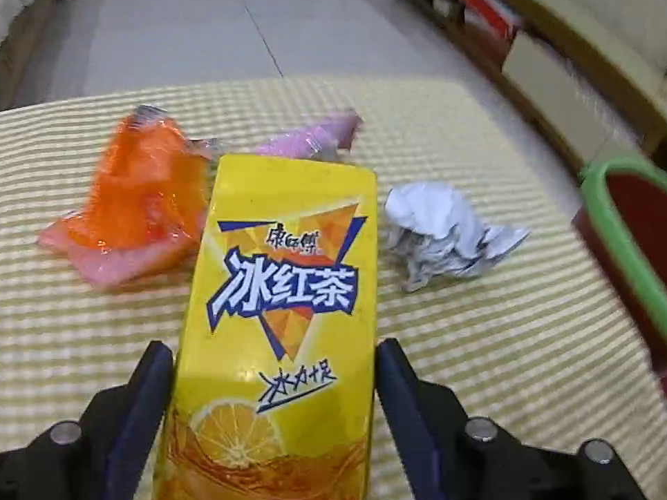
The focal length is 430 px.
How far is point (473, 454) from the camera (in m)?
0.067
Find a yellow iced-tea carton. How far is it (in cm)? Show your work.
Position in the image: (278, 360)
Opposite edges: (176, 360), (374, 378)
Span in pixels = sqrt((374 - 176)^2 + (378 - 360)^2) = 199 px
Real span: about 5.3 cm
Distance = focal length * real span / span in pixels = 430 * 5.3 / 199 = 11.5 cm
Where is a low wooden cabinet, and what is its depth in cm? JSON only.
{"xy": [555, 34], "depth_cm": 97.2}
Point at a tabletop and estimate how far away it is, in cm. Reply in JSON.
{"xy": [16, 331], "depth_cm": 20.1}
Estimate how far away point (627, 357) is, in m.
0.229
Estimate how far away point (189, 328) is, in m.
0.113
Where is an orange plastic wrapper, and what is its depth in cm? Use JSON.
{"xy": [133, 207], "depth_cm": 22.1}
